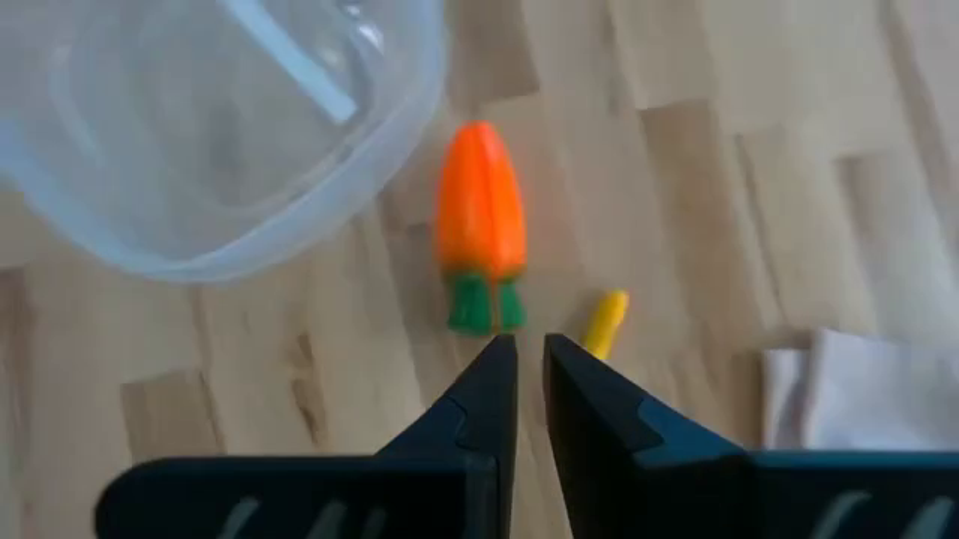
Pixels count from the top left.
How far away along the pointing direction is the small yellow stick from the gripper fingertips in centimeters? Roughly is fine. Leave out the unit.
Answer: 11
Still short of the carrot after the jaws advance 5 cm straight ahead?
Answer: yep
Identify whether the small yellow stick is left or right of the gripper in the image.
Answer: right
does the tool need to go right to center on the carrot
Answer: nope
